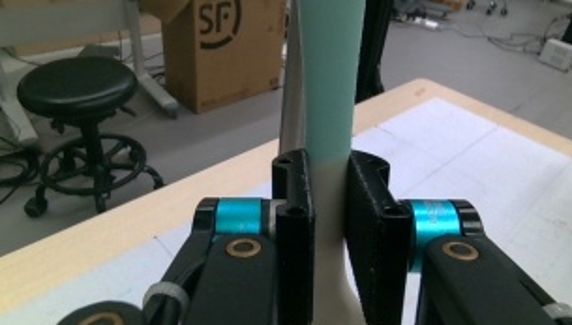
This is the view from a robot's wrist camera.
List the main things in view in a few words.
gripper, green and pale object, table, black stool, cardboard box
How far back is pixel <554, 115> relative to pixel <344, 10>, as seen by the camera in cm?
Around 214.0 centimeters deeper.
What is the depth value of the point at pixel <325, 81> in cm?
It's about 8.8 centimeters away.
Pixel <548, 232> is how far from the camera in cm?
That's 51.1 centimeters.
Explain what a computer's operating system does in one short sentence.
It manages the computer's hardware and lets other programs run.
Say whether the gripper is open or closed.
The gripper is closed around a green and pale object.
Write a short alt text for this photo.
Gripper holding a green and pale object upright
